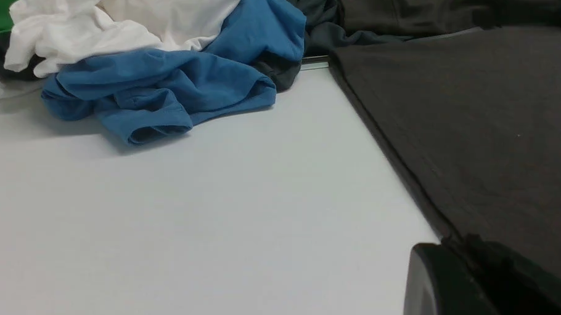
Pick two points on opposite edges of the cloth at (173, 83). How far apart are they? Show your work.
True size ≈ 21.1 cm
Edges: (97, 117), (304, 25)
Apparent size = √((304 − 97)² + (117 − 25)²) = 227 px
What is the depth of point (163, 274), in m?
0.328
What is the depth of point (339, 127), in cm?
44.9
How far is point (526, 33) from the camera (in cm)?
56.8
